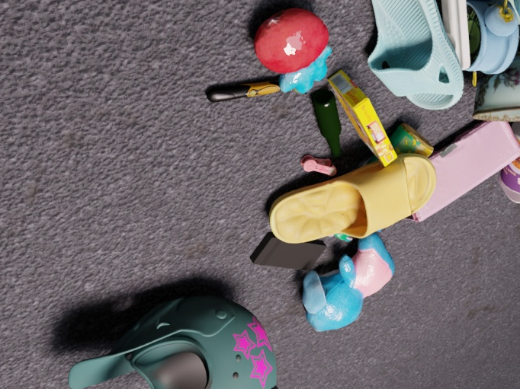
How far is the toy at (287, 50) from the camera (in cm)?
86.4
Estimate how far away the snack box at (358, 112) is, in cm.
100.1
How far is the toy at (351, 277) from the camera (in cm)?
124.5
